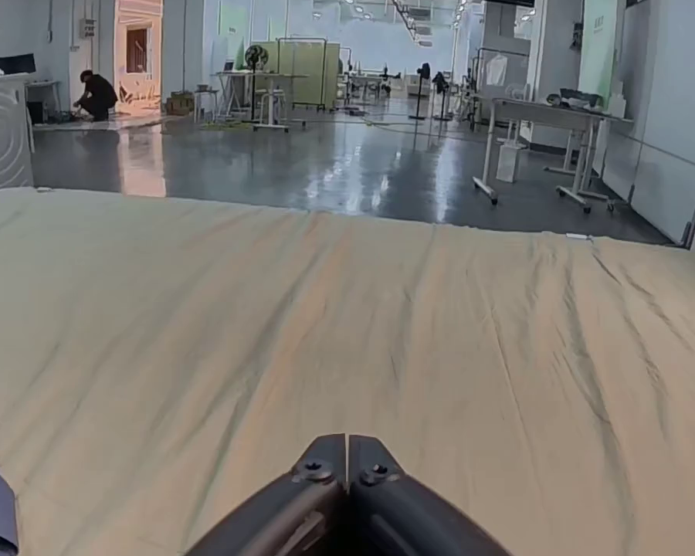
Which is closer to where the photo was taken from, the spot at pixel 486,10 or the spot at pixel 399,168?
Answer: The spot at pixel 399,168.
Which is closer to where the photo was taken from, the spot at pixel 598,59 or the spot at pixel 196,60?
Answer: The spot at pixel 598,59.
Which is closer to where the photo was taken from, the spot at pixel 227,42 or the spot at pixel 564,209?
Answer: The spot at pixel 564,209.
Distance of the spot at pixel 563,204 from the lens in feet?
Answer: 10.1 feet.
